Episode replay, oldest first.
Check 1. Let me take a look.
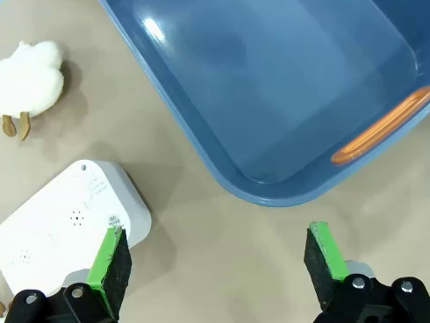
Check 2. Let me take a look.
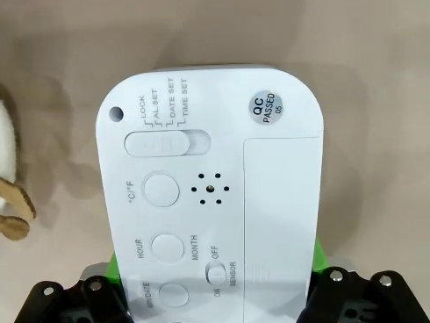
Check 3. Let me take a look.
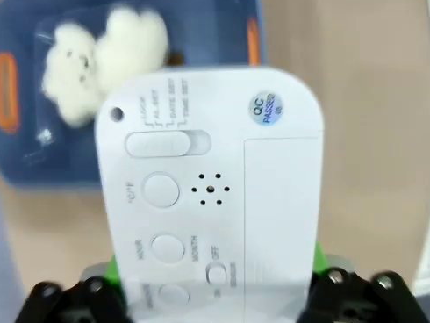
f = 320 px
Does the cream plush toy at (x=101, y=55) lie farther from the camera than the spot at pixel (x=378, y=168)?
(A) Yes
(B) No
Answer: (B)
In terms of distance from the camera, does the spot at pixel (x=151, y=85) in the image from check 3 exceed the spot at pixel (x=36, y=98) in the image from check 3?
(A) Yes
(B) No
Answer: (B)
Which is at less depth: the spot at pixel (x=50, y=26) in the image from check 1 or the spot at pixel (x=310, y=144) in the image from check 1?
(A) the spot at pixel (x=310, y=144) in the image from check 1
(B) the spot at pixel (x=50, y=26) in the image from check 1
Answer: (A)
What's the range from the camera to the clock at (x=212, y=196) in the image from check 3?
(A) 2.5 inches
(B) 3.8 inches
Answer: (B)
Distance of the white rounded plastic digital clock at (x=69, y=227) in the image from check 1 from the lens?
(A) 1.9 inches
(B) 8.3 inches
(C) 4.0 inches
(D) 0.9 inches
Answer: (B)
